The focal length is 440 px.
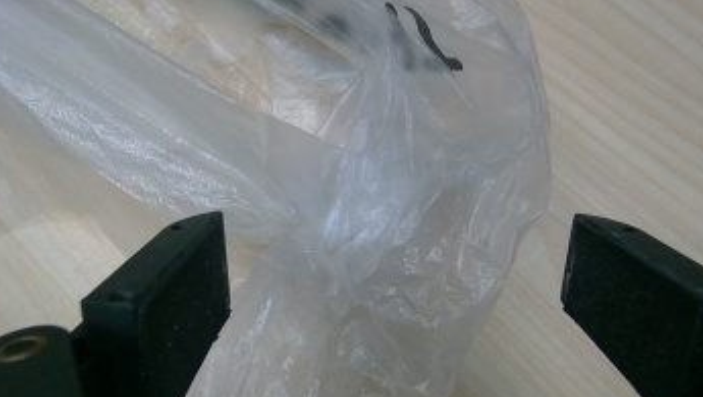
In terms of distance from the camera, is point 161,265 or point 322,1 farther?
point 322,1

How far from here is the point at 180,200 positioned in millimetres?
175

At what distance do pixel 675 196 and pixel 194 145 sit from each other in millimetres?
194

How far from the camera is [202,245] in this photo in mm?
84

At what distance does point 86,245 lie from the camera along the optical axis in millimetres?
178

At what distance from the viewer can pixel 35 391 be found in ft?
0.173

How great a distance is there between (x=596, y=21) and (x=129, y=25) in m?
0.211

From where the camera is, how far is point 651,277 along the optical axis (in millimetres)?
72

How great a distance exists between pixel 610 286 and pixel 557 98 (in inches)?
5.07

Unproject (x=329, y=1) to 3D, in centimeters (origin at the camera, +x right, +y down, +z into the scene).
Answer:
(-1.0, -8.5, 19.3)

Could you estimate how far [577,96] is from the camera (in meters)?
0.189

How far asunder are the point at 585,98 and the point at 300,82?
0.123 m

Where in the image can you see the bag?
[386, 231]

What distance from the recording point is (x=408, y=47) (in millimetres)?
185

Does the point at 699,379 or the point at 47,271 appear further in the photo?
the point at 47,271

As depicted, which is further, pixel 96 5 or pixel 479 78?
pixel 96 5

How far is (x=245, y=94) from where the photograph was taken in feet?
0.632

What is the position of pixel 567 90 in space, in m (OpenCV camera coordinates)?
(0.093, -0.047, 0.190)
